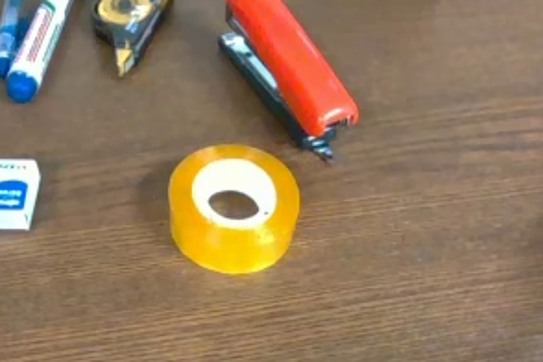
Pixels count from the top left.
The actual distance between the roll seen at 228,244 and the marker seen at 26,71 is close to 14.0 cm.
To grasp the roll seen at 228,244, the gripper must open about 5.1 cm.
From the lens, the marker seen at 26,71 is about 28.9 cm away.
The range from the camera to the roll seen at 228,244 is 23.6 cm.
